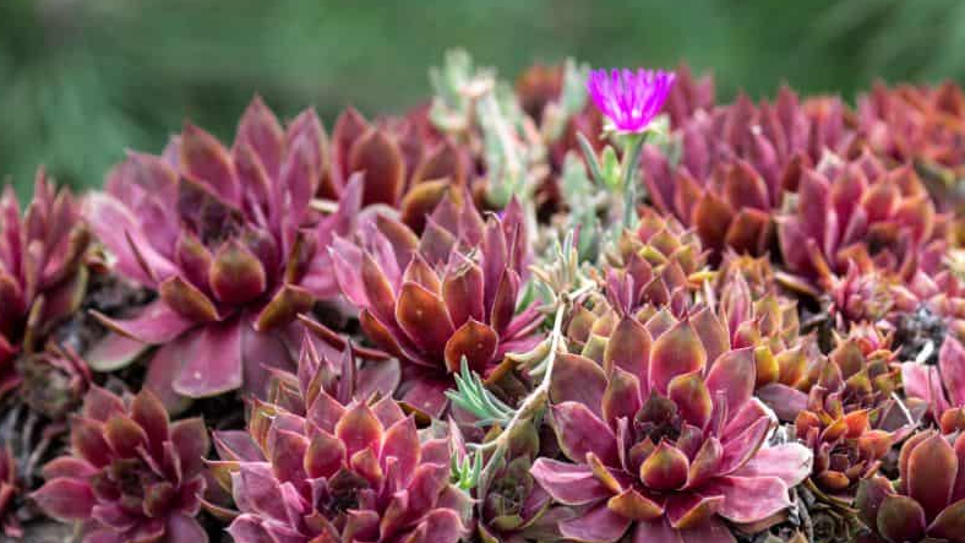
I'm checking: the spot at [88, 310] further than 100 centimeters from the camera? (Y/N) N
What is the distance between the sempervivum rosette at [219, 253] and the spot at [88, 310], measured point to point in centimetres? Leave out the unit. 6.3
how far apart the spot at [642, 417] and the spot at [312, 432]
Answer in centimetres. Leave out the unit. 8.8
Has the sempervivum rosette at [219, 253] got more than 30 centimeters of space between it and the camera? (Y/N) Y
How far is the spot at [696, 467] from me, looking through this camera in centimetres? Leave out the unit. 55.0
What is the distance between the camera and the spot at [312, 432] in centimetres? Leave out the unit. 55.6
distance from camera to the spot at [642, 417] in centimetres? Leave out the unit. 56.3
